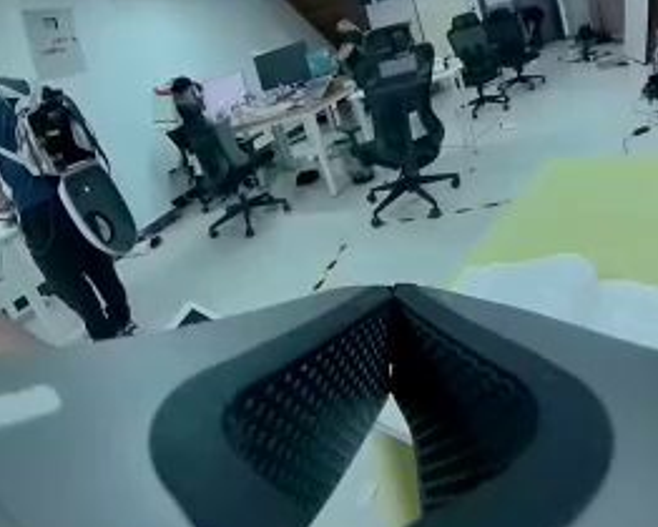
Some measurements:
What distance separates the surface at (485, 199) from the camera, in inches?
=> Approx. 86.1 inches.
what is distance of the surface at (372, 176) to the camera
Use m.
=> Approx. 3.121 meters.
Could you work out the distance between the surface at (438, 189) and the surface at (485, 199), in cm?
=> Approx. 42.0 centimeters.
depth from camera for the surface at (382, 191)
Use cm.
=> Approx. 276.1 centimeters.
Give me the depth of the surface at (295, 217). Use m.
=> Approx. 2.977 meters.
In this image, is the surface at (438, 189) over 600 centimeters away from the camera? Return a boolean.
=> False
